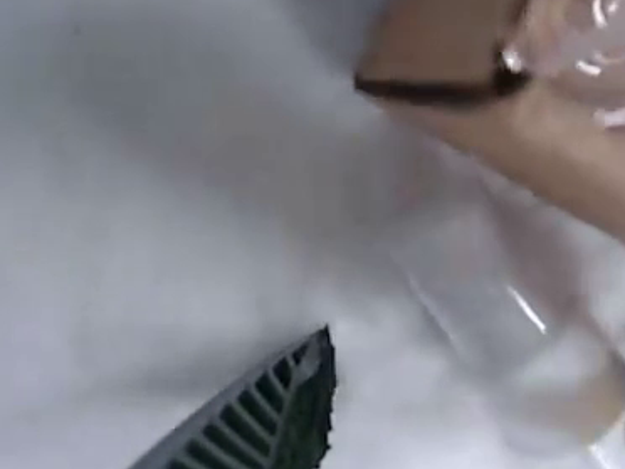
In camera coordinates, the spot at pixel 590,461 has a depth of 13.6 centimeters.
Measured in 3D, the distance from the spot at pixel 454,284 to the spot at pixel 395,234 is 1.3 centimeters.
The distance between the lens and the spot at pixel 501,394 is 12.9 centimeters.
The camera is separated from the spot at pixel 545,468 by 13.4 centimeters.
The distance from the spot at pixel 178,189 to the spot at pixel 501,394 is 6.4 centimeters.
